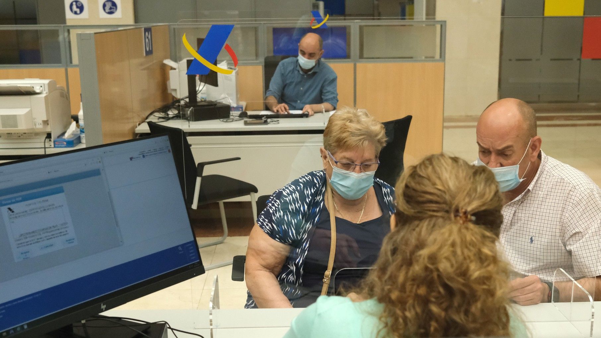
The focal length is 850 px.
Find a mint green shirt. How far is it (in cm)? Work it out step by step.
Location: (352, 319)
Edges: (294, 319), (525, 326)
Span in the image = √((525 - 294)² + (326 - 319)²) = 231 px
True span ≈ 45.0 cm
Depth = focal length · true span / span in the image = 850 · 45.0 / 231 = 165.6 cm
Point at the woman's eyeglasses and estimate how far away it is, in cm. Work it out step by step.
Location: (353, 165)
Edges: (327, 153), (377, 168)
Span in the image = √((377 - 327)² + (168 - 153)²) = 52 px
True span ≈ 14.7 cm
Depth = focal length · true span / span in the image = 850 · 14.7 / 52 = 240.3 cm
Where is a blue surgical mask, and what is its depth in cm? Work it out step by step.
Location: (508, 173)
Edges: (496, 180), (529, 162)
Span in the image = √((529 - 496)² + (180 - 162)²) = 38 px
True span ≈ 10.4 cm
Depth = focal length · true span / span in the image = 850 · 10.4 / 38 = 232.6 cm
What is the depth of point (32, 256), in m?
1.812
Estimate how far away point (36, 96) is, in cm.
358.0
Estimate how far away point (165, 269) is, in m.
1.946
